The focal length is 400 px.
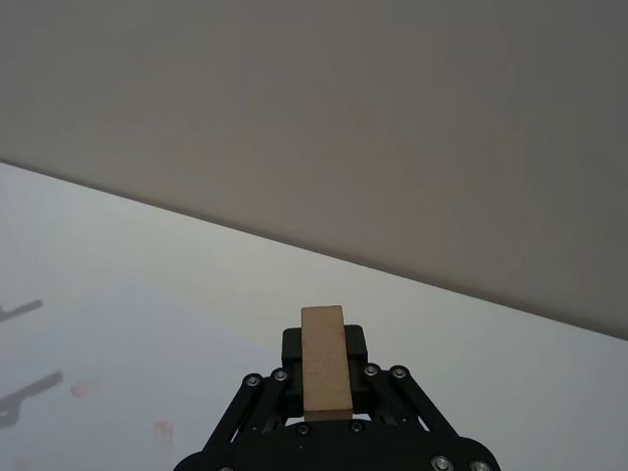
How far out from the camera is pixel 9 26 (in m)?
0.42

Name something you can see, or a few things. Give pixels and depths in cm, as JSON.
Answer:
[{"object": "stamp", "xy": [324, 370], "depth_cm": 14.1}]

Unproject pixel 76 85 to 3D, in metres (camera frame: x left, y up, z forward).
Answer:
(0.263, 0.167, 0.436)

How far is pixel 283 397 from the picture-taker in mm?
138

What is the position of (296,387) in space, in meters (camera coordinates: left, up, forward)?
(0.006, -0.054, 0.140)

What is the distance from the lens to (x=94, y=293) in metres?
0.35

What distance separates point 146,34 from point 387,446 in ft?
1.30

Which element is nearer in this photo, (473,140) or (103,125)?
(473,140)

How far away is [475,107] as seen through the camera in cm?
29.7

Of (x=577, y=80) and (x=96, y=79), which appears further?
(x=96, y=79)

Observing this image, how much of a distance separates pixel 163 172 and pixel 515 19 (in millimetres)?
370

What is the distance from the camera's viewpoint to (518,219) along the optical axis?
1.060ft

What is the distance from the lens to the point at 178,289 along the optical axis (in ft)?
1.18

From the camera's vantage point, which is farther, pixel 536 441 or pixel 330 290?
pixel 330 290

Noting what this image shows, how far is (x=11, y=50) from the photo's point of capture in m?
0.44

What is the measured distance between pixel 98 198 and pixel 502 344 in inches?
17.48

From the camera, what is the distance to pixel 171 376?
0.30 meters

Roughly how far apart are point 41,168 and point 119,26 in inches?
10.90
